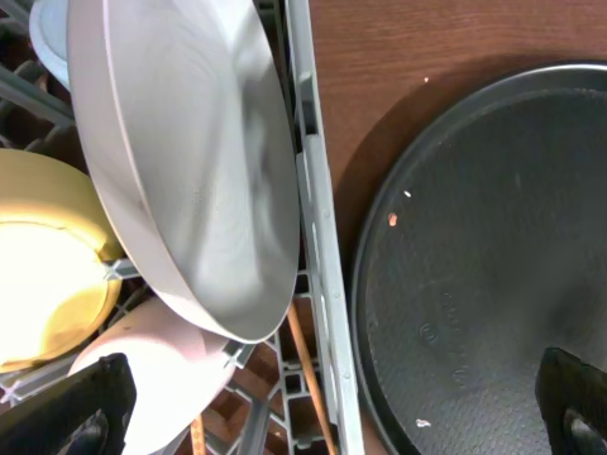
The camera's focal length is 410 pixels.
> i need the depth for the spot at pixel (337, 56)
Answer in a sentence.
The distance from the camera to the spot at pixel (337, 56) comes out to 0.310 metres.
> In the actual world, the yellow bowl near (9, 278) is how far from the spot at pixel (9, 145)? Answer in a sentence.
The distance separating the yellow bowl near (9, 278) and the spot at pixel (9, 145) is roughly 0.132 metres.
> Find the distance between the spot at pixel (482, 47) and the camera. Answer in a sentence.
From the lens, the spot at pixel (482, 47) is about 0.311 metres away.
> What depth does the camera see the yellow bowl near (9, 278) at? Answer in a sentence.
The camera sees the yellow bowl near (9, 278) at a depth of 0.205 metres.
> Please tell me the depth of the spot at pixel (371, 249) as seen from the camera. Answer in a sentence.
Seen from the camera, the spot at pixel (371, 249) lies at a depth of 0.295 metres.
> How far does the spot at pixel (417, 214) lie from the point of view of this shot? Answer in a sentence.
The camera depth at the spot at pixel (417, 214) is 0.299 metres.
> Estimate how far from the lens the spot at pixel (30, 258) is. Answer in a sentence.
Relative to the camera, the spot at pixel (30, 258) sits at a depth of 0.206 metres.
